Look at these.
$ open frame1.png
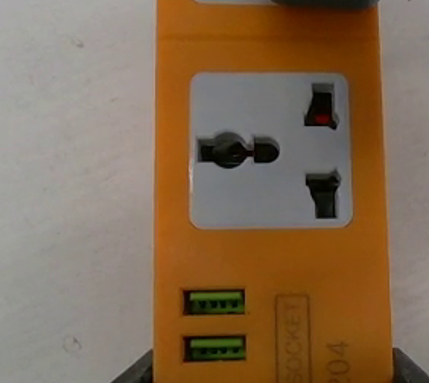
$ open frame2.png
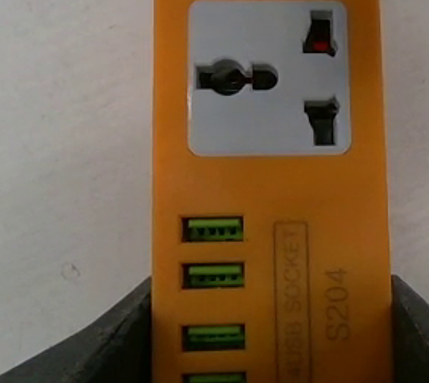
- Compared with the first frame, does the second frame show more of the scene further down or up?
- Down
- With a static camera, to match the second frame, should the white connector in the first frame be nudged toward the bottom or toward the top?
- Toward the top
